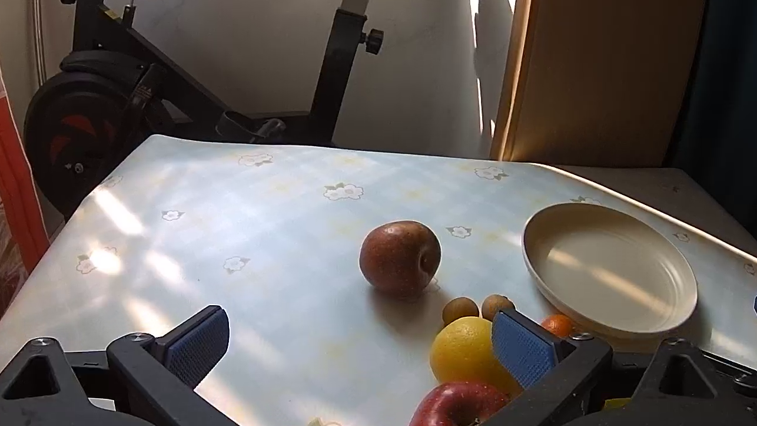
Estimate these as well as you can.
Operator: Would a 6 inches slot accommodate the brown apple at (399,258) widthwise?
Robot: Yes
Operator: what is distance of the red apple at (455,404) to the camera
Robot: About 8.4 inches
Operator: What's the length of the vector from the red apple at (455,404) to the brown apple at (399,258)?
Robot: About 5.3 inches
Operator: Of the two, the brown apple at (399,258) and the counter at (249,221), which is closest to the camera?
Robot: The brown apple
Operator: Distance between the counter at (249,221) and the empty cream plate at (611,268) please
Robot: About 14.6 inches
